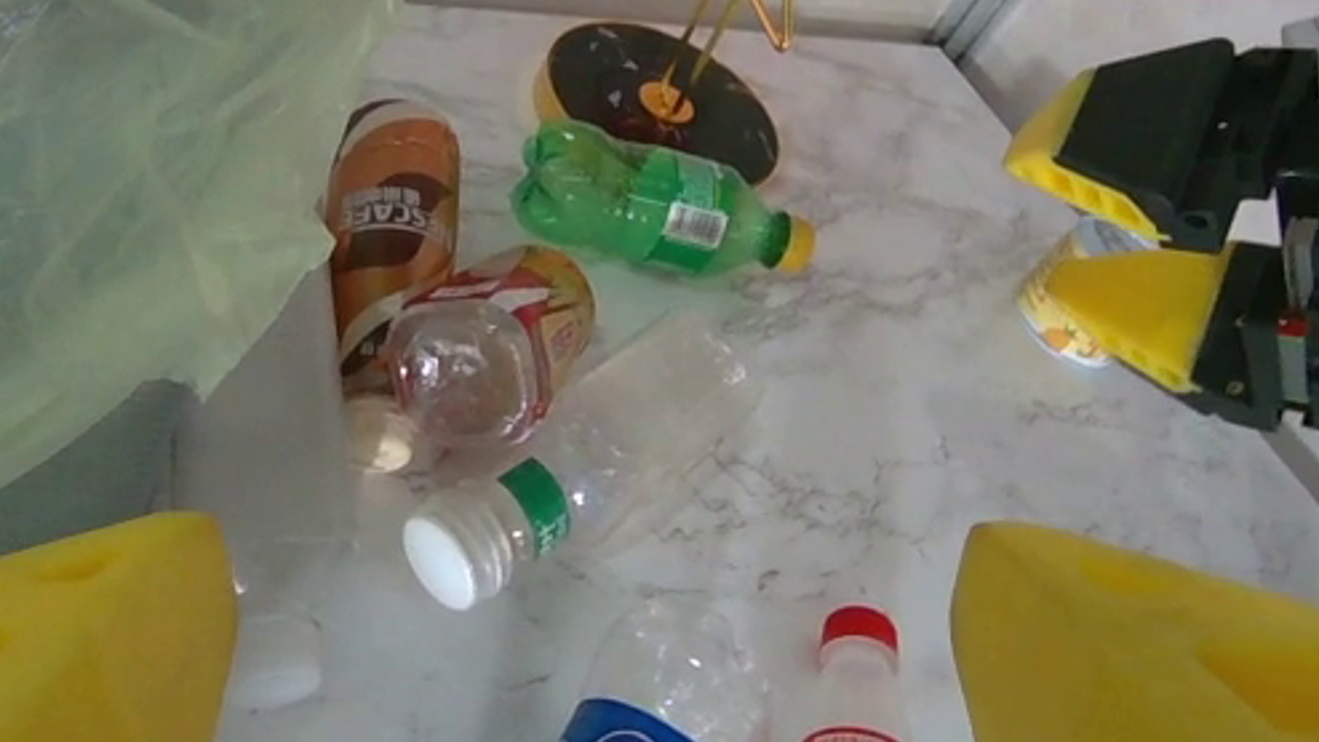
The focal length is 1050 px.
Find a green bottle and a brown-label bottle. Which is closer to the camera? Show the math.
Green bottle: pixel (644, 204), depth ~ 51.4 cm
Brown-label bottle: pixel (401, 169), depth ~ 45.1 cm
Compare the depths: 45.1 < 51.4
Closer to the camera: brown-label bottle
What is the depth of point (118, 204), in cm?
11.8
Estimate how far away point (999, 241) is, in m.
0.704
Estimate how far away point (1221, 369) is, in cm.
33.5
